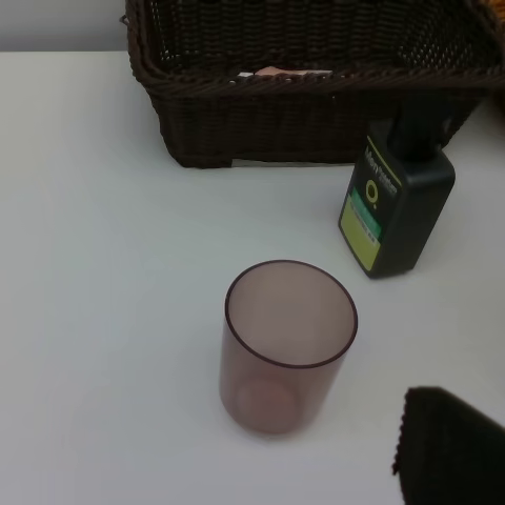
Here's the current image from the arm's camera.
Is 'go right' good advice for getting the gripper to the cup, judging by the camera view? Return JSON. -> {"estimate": "yes"}
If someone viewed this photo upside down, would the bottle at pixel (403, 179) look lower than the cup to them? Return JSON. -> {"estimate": "yes"}
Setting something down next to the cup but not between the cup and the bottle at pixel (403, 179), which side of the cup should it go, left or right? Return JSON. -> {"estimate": "left"}
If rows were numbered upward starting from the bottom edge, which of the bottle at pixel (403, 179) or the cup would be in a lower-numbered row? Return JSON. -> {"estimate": "the cup"}
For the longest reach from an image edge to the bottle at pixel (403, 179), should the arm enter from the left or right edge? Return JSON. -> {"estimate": "left"}
